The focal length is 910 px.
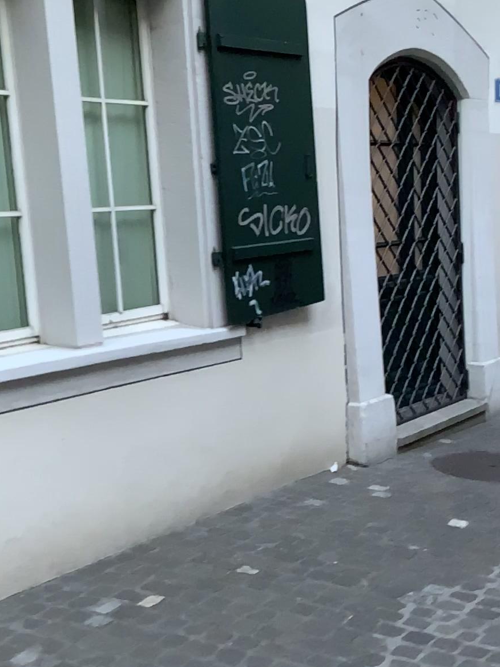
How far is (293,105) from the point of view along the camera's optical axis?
15.6ft

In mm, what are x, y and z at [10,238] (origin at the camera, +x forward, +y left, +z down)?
(3886, 1034, -410)

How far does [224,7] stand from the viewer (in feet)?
14.4

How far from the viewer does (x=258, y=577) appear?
362 cm

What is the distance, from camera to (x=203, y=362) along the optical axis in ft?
14.4

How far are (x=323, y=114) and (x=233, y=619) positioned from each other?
2.87 meters

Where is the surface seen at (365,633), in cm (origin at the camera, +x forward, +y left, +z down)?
(310, -39, 100)

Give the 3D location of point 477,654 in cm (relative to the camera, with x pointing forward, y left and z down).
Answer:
(291, -71, 100)

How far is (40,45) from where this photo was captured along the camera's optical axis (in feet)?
12.1

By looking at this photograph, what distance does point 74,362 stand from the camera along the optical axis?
12.3ft

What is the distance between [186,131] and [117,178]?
0.40 m

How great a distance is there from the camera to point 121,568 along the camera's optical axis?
3.72 m

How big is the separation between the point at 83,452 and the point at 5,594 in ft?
2.15

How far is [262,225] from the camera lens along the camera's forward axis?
182 inches

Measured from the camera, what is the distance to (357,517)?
4365 mm
